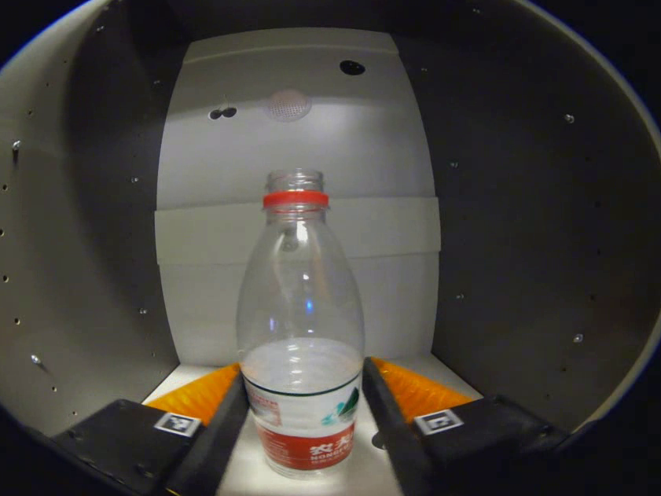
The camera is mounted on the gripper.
| farther from camera (the surface at (196, 419) vs the surface at (472, 287)) | the surface at (472, 287) |
| camera-to-surface at (320, 338) distance | 4 in |
| nearer the camera, the surface at (419, 345) or the surface at (473, 321) | the surface at (473, 321) |
| the surface at (342, 112) camera distance | 11 in |
| the surface at (481, 90) observed depth | 6 in |
